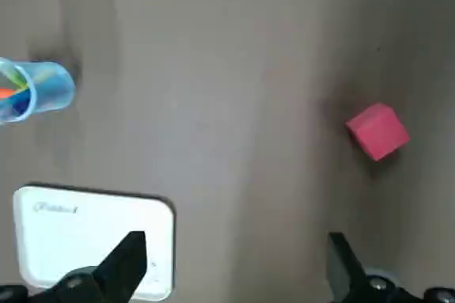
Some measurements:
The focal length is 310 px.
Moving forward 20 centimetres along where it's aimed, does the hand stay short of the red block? Yes.
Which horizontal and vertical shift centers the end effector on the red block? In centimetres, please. Right: 18.6 centimetres / up: 2.5 centimetres.
